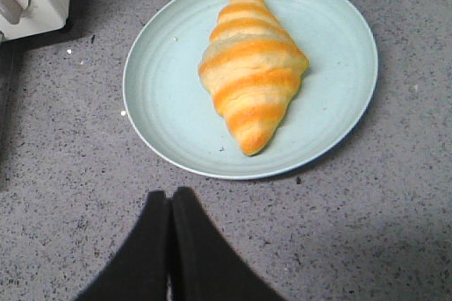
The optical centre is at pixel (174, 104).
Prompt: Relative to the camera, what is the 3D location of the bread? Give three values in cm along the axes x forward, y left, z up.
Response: (31.9, -5.8, 2.9)

